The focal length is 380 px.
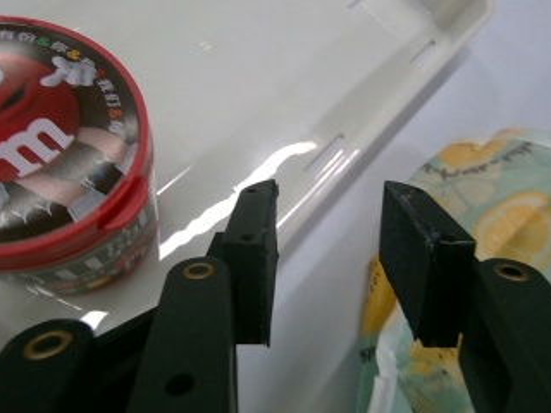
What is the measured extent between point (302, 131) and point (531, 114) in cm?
18.1

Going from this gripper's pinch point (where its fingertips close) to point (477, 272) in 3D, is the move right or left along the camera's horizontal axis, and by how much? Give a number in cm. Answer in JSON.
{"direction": "right", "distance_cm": 2.4}

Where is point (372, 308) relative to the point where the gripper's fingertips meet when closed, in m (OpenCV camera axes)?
(0.030, 0.045, 0.060)

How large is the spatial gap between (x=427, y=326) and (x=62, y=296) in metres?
0.136

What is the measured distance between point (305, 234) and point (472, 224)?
0.075 meters

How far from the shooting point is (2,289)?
14.5cm

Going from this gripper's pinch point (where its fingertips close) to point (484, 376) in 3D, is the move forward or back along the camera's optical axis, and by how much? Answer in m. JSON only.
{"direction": "back", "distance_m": 0.044}

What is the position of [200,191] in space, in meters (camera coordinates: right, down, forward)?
(-0.035, -0.007, 0.178)

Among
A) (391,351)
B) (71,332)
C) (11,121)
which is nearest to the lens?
(71,332)

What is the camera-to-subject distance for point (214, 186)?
7.13 inches

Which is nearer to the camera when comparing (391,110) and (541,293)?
(541,293)

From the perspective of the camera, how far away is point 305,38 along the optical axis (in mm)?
227

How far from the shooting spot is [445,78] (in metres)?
0.250

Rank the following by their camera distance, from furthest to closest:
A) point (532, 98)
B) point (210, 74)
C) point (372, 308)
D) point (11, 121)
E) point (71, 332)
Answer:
point (532, 98), point (210, 74), point (372, 308), point (11, 121), point (71, 332)

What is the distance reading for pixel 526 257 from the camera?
5.33 inches

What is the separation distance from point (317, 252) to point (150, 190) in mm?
93

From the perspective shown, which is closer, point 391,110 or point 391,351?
point 391,351

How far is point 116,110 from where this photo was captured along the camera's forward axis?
10.7cm

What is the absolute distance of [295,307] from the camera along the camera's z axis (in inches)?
6.76

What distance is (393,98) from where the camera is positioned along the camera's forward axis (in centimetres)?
22.8

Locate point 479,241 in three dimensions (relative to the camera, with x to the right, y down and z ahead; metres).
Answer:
(0.078, 0.014, 0.139)

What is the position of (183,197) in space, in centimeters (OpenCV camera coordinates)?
(-4.2, -0.4, 17.6)

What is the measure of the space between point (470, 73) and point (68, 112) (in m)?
0.258

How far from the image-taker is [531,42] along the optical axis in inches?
11.34

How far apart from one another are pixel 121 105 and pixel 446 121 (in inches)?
7.97

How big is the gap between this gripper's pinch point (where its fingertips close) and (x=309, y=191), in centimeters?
8.3

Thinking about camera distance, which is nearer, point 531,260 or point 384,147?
point 531,260
